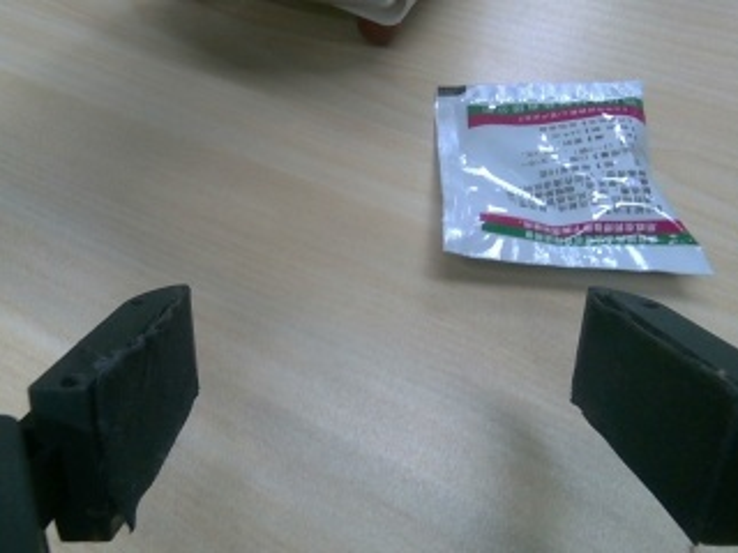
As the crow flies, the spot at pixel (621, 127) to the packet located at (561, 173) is 2.8 centimetres.
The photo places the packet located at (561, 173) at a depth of 15.3 centimetres.
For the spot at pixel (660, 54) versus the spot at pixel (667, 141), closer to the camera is the spot at pixel (667, 141).
